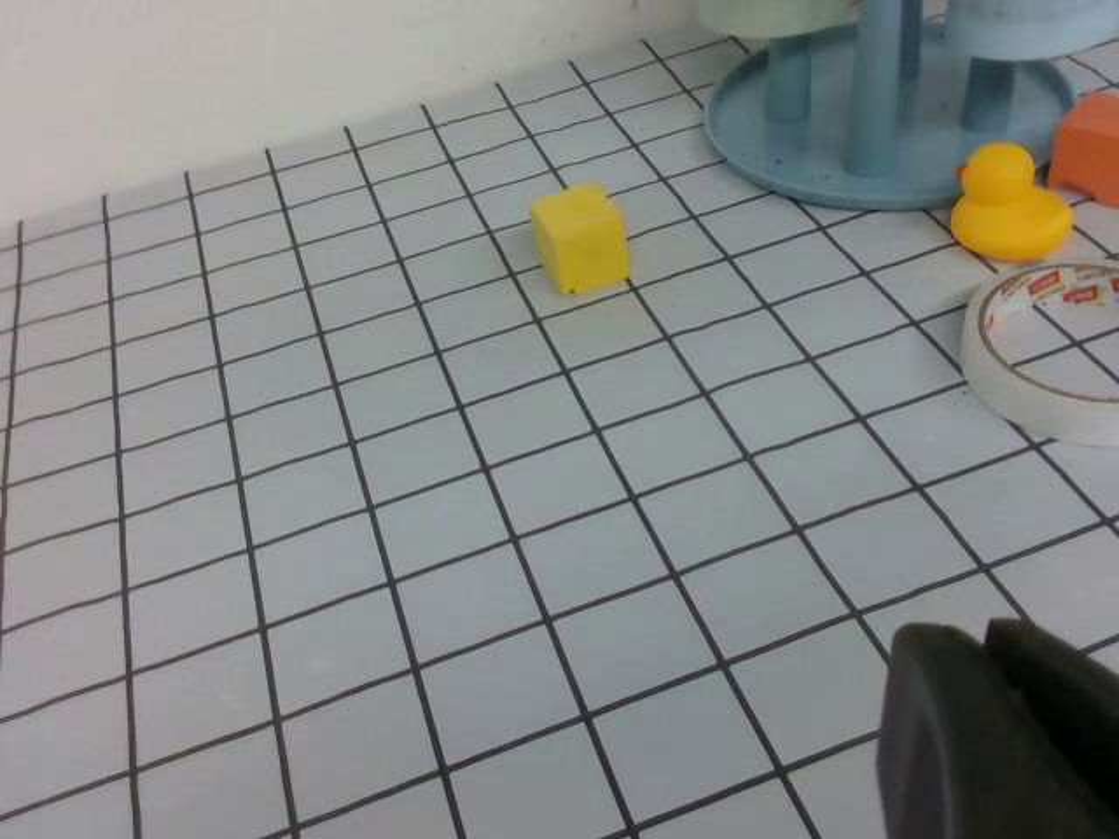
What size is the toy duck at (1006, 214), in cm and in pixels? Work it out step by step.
Actual size ≈ 5.1 cm
Edge pixels: (967, 164), (1040, 258)
Apparent size = √((1040 − 967)² + (258 − 164)²) = 119 px
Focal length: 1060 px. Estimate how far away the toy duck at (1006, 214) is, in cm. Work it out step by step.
Depth = focal length × actual size ÷ apparent size = 1060 × 5.1 ÷ 119 = 45.4 cm
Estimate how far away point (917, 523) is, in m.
0.379
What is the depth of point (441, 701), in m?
0.351
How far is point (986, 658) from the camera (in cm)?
10.2
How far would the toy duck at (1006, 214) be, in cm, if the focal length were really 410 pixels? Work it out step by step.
Depth = focal length × actual size ÷ apparent size = 410 × 5.1 ÷ 119 = 17.6 cm
